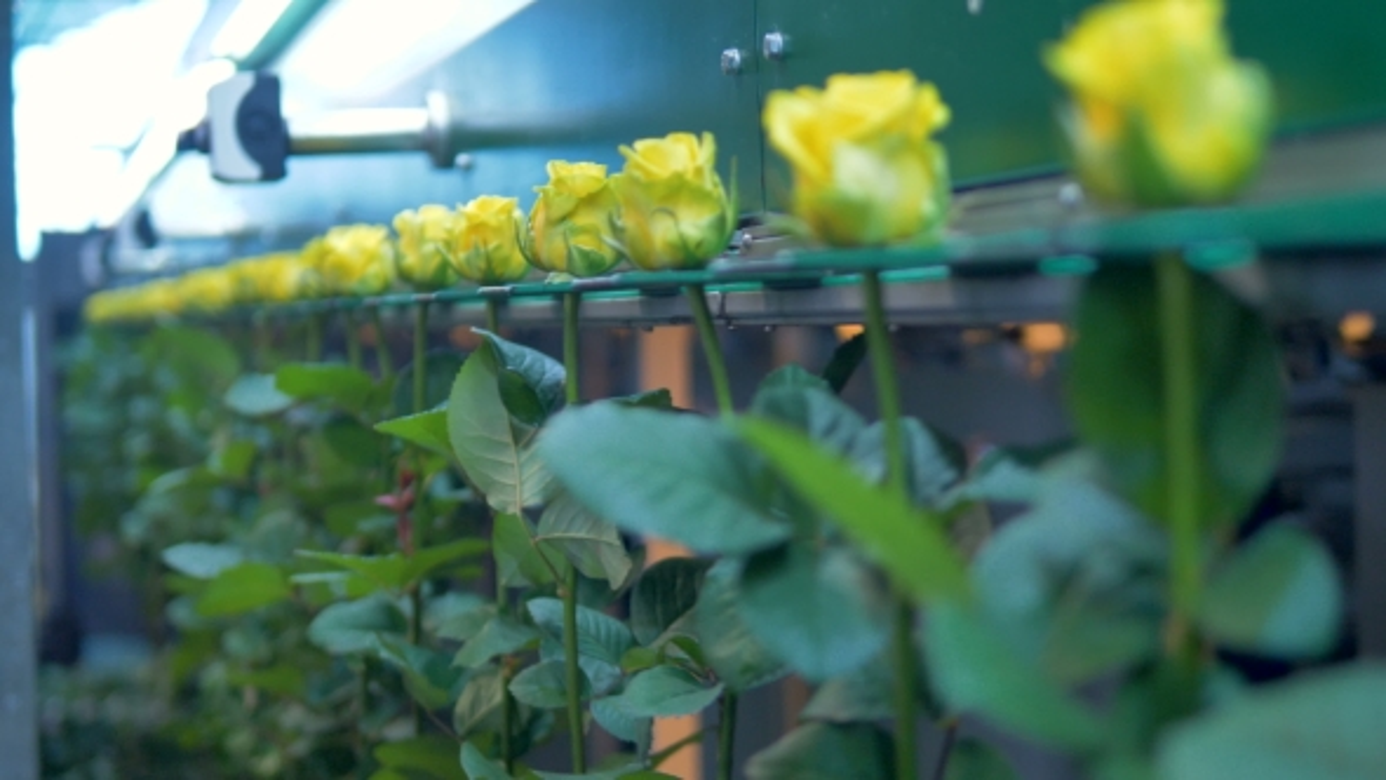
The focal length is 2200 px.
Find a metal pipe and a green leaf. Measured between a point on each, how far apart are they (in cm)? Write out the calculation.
Metal pipe: at (381, 130), depth ≈ 179.6 cm
Green leaf: at (1140, 400), depth ≈ 61.7 cm
Offset in the image plane ≈ 43.5 cm
Depth offset = 179.6 - 61.7 = 117.9 cm
Total distance = √(offset in the image plane² + depth offset²) = √(43.5² + 117.9²) = 125.7 cm
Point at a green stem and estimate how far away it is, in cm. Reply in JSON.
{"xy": [1180, 438], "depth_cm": 59.6}
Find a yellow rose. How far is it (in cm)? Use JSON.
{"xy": [863, 158], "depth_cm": 65.6}
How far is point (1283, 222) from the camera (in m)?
0.547
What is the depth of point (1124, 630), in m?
0.602
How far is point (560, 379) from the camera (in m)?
0.995
